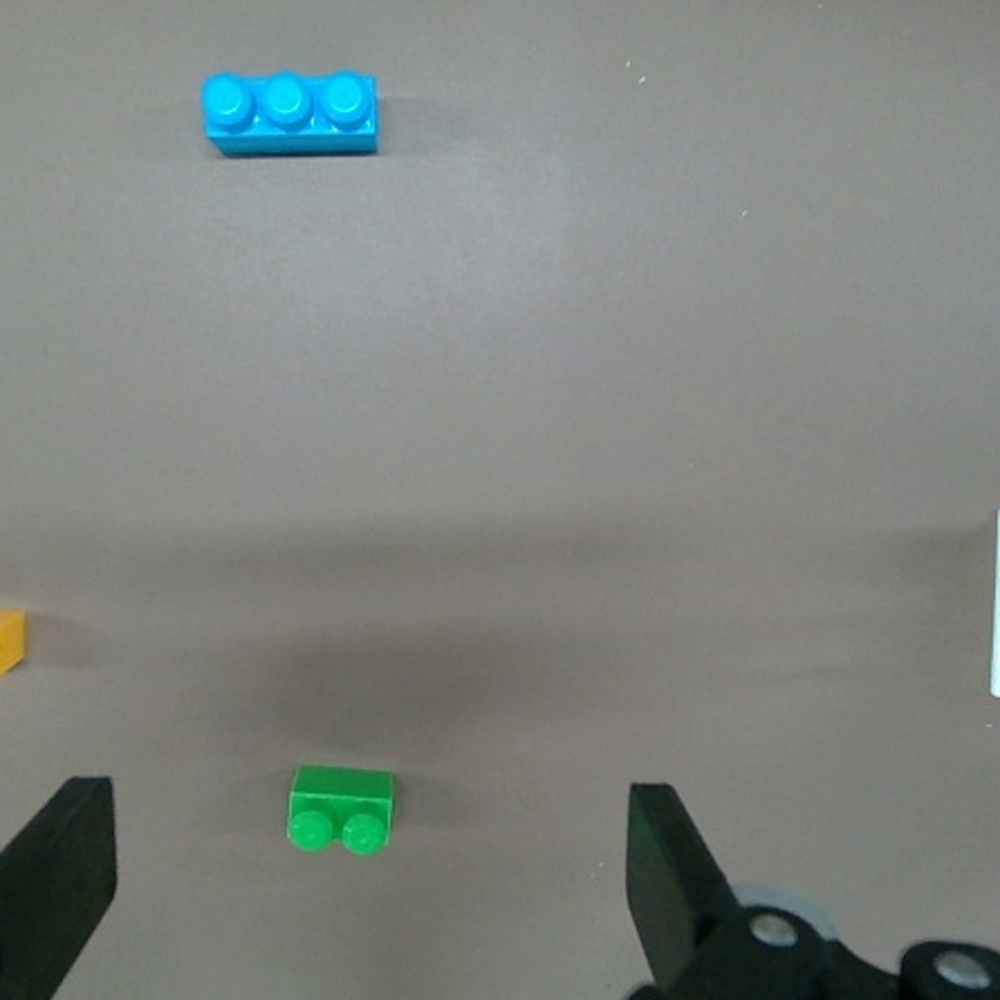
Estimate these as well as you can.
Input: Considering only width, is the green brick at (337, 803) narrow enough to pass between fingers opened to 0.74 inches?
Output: No.
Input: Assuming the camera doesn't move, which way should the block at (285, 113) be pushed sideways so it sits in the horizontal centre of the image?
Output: Right.
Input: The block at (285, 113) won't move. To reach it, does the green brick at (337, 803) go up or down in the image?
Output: Up.
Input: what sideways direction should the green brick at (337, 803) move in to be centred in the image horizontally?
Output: Right.
